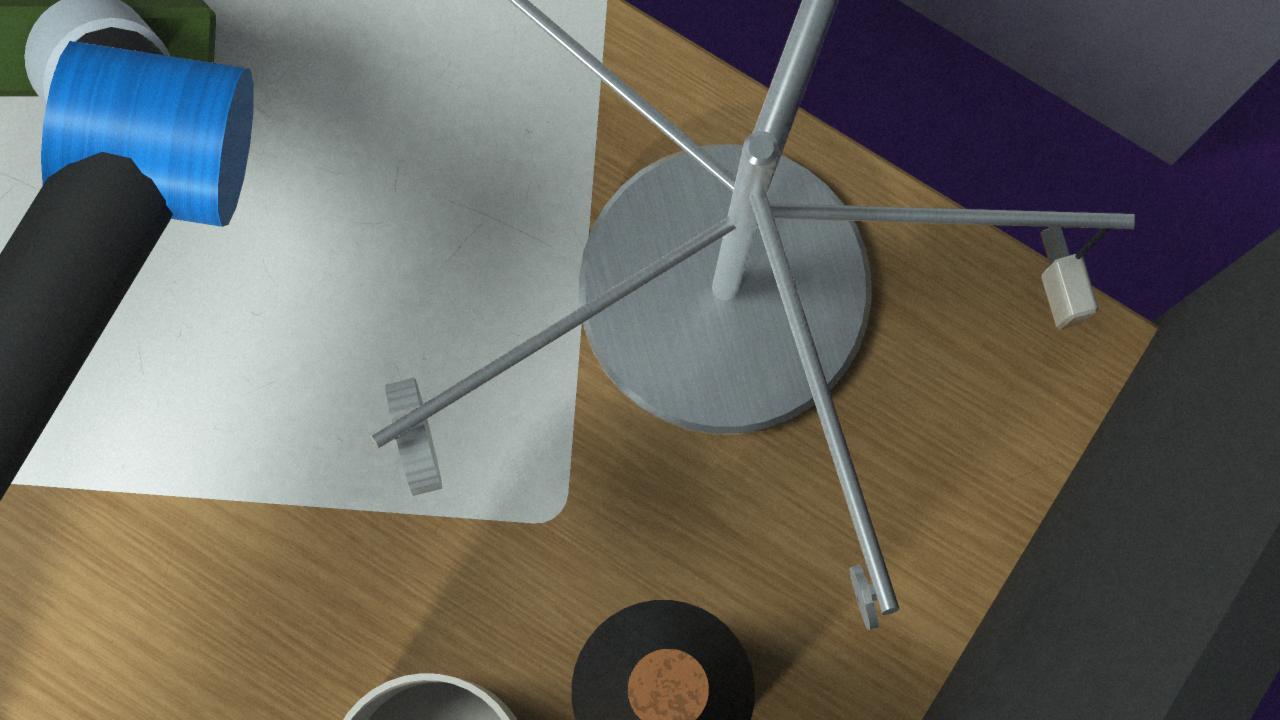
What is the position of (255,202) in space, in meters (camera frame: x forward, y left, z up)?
(1.338, 0.189, 0.077)

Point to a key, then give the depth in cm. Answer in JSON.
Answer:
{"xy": [864, 597], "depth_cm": 104.1}

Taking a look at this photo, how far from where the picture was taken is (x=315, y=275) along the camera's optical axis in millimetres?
1334

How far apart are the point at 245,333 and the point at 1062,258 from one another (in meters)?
0.40

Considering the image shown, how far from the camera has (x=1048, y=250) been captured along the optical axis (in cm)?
122.1

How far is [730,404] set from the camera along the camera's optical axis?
131.3 centimetres

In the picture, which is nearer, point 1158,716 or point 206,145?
point 1158,716

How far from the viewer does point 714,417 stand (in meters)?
1.31

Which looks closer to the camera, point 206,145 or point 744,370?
point 206,145

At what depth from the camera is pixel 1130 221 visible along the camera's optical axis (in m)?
1.10

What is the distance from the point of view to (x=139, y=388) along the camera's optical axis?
1326mm

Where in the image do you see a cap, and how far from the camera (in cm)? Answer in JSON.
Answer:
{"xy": [414, 439], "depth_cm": 110.1}

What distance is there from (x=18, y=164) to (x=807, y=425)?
408 mm

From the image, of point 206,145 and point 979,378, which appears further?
point 979,378

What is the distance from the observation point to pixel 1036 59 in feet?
6.97

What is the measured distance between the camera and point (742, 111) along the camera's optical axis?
134.6cm

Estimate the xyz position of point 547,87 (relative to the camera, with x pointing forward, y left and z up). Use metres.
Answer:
(1.347, 0.046, 0.135)

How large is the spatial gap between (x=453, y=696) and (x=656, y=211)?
0.25 meters

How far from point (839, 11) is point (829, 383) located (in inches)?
36.40
